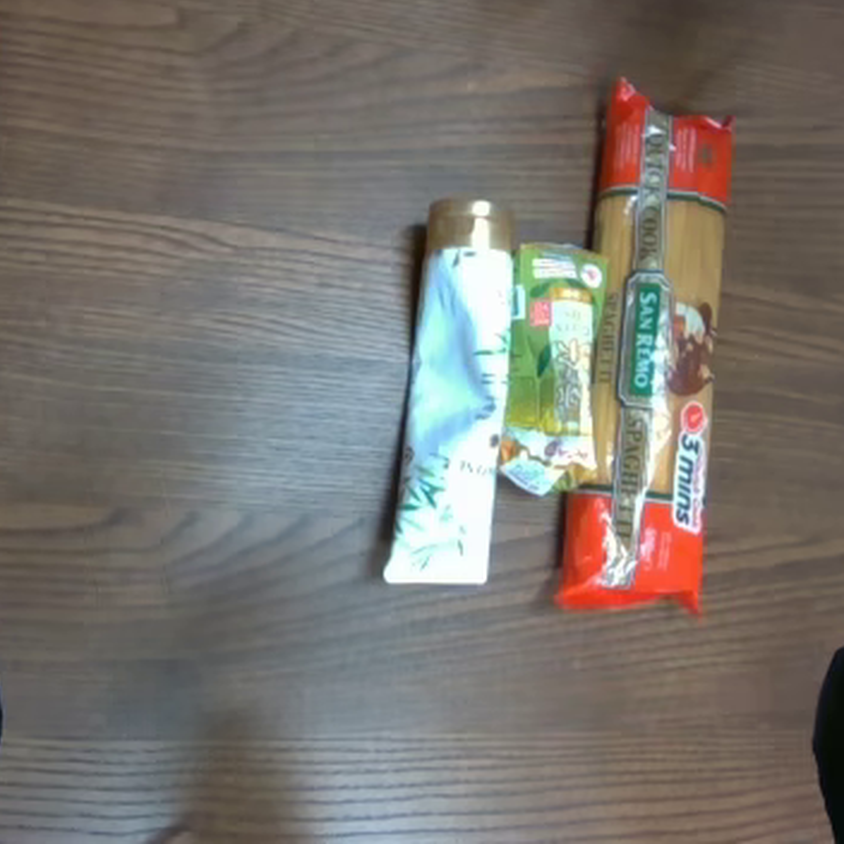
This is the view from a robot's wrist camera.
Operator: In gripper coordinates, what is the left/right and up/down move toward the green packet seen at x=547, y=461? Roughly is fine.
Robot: 3 in right / 5 in down
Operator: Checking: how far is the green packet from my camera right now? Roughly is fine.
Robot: 17 in
